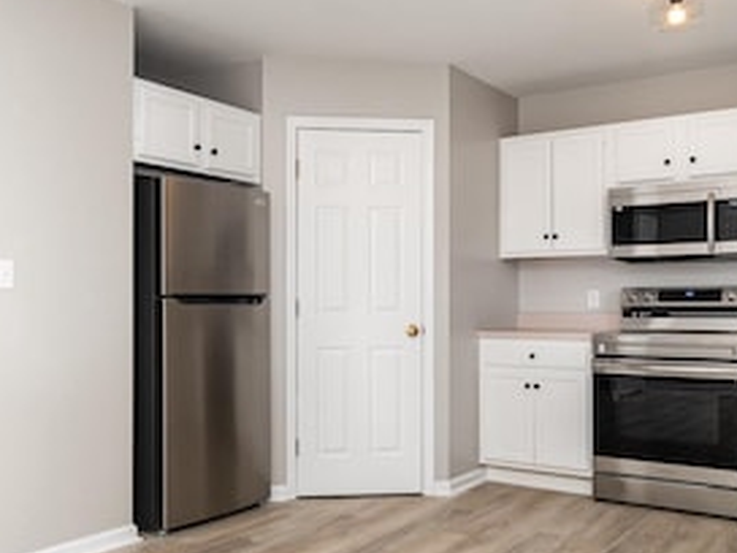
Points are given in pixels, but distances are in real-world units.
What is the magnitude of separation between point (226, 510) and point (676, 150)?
3.04 meters

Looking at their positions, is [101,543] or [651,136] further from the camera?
[651,136]

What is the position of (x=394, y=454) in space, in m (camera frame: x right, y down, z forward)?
(0.12, 0.96, 4.51)

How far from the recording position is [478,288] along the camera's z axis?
4913 mm

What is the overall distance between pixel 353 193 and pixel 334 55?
737 mm

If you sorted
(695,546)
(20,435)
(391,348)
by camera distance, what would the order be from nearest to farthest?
(20,435), (695,546), (391,348)

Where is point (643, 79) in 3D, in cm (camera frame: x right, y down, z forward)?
(160, -115, 505)

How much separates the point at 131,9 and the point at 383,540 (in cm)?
260

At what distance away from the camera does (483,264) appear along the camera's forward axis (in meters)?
4.98

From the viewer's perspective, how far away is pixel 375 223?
14.9ft

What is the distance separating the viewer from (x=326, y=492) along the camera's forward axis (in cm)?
442

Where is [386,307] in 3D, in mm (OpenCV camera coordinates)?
(80, 171, 4540)

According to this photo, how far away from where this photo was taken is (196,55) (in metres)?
4.36

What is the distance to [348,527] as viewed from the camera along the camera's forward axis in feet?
12.7

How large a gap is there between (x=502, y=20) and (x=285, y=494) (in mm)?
2607

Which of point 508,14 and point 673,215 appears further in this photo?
point 673,215

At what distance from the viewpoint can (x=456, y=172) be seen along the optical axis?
15.3 ft

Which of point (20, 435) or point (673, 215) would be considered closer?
point (20, 435)

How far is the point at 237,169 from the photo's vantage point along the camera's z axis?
423 cm

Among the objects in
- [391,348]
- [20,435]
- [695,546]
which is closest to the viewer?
[20,435]

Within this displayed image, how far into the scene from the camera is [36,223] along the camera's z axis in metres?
3.18

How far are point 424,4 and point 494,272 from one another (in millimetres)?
1922

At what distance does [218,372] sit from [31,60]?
1629mm
